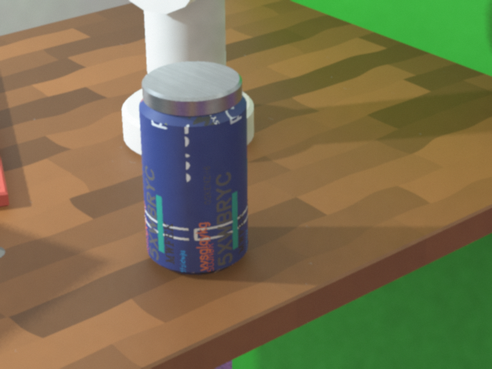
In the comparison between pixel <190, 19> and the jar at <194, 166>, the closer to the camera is the jar at <194, 166>.
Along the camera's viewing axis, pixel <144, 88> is 80.9 centimeters out.
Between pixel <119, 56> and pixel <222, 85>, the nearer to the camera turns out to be pixel <222, 85>.
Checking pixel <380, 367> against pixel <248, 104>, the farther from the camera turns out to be pixel <380, 367>.
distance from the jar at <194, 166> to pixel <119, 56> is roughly 48.4 centimeters
